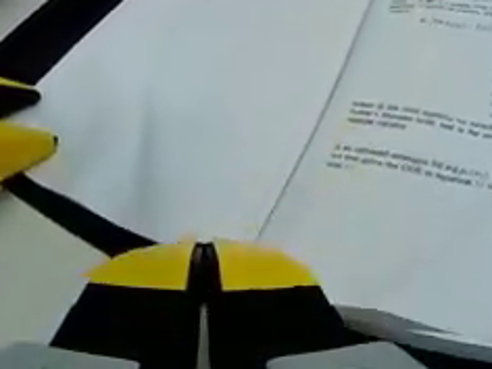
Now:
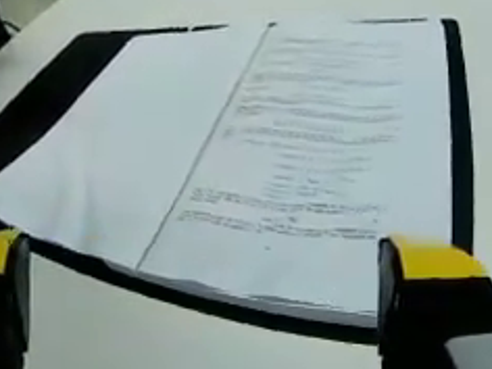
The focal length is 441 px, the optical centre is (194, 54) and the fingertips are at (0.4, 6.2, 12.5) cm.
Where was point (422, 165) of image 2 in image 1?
out of view
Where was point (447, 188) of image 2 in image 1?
out of view
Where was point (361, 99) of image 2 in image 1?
out of view
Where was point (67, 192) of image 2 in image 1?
[112, 111]
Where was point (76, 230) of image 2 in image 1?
[117, 178]
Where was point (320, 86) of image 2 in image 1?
out of view
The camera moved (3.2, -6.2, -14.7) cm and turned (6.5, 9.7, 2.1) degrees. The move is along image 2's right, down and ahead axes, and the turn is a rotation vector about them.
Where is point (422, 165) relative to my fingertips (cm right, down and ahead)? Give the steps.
Same point in image 1: out of view, so can't triangulate
Depth ≈ 25.3 cm
Right of the camera ≈ 14.8 cm
Down from the camera ≈ 7.2 cm
Offset = (right, down, depth) - fingertips = (14.8, 7.2, 25.3) - (0.4, 6.2, 12.5) = (14.4, 1.0, 12.8) cm
Between the fingers? no
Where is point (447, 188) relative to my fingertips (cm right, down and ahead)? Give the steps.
Same point in image 1: out of view, so can't triangulate
Depth ≈ 23.2 cm
Right of the camera ≈ 15.7 cm
Down from the camera ≈ 8.3 cm
Offset = (right, down, depth) - fingertips = (15.7, 8.3, 23.2) - (0.4, 6.2, 12.5) = (15.3, 2.1, 10.7) cm
Between the fingers? no
